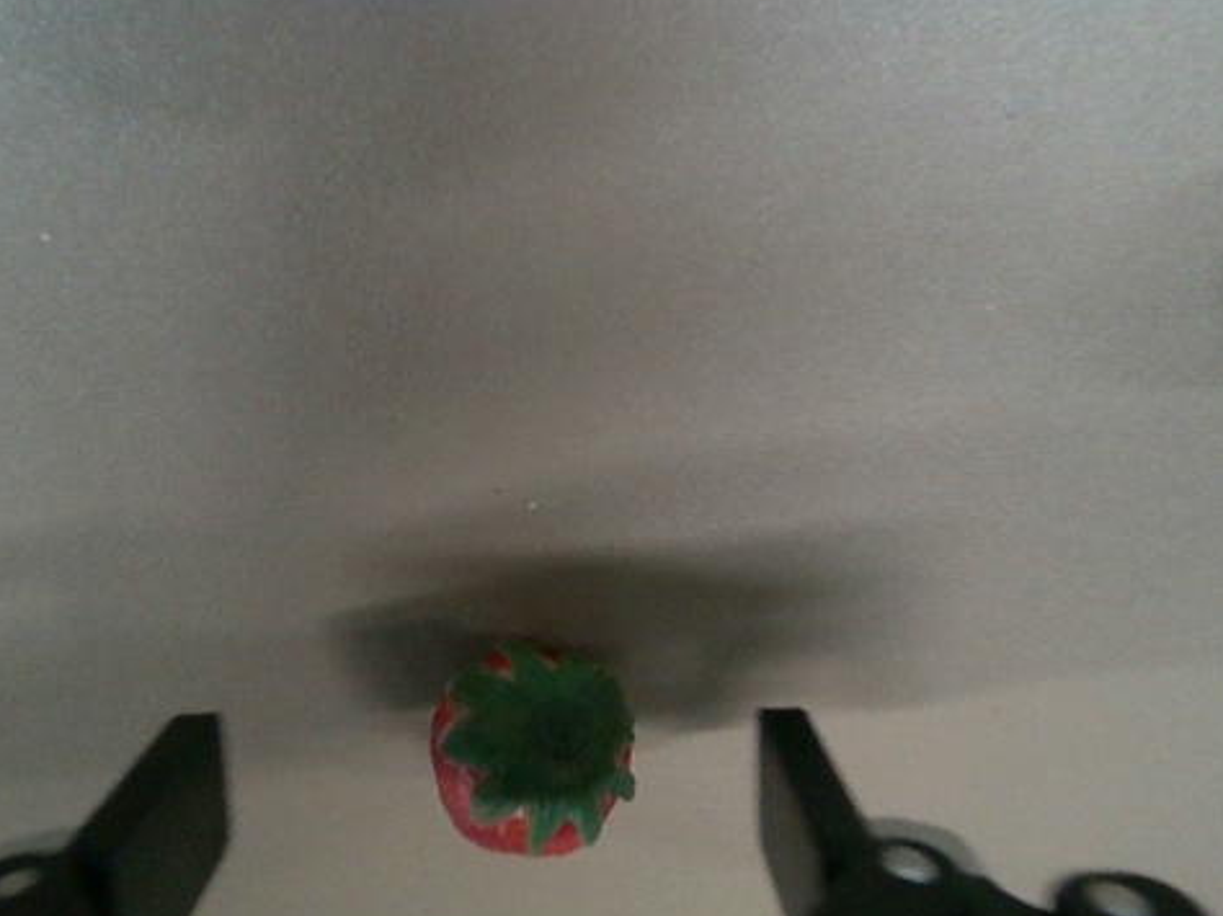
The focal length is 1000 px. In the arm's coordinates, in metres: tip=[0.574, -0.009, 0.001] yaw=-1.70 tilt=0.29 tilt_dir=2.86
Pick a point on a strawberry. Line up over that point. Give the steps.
Strawberry: pixel (532, 726)
Going straight down, the gripper lands at: (492, 739)
Gap right in the image ≈ 0.008 m
Gap up in the image ≈ 0.010 m
Image right, in the arm's axes = (cos(yaw), sin(yaw)) = (cos(-1.70), sin(-1.70)) = (-0.129, -0.992)
Image up, in the arm's axes = (-sin(yaw), cos(yaw)) = (0.992, -0.129)
Move = gap right × image right + gap up × image up = 0.008 × (-0.129, -0.992) + 0.010 × (0.992, -0.129) = (0.009, -0.009) m
Goal = tip + move = (0.574, -0.009) + (0.009, -0.009) = (0.583, -0.018) m
Distance to move = √(0.009² + (-0.009)²) = 0.013 m
Lined up to begin with (within 0.02 m)? 0.013 < 0.02, so yes
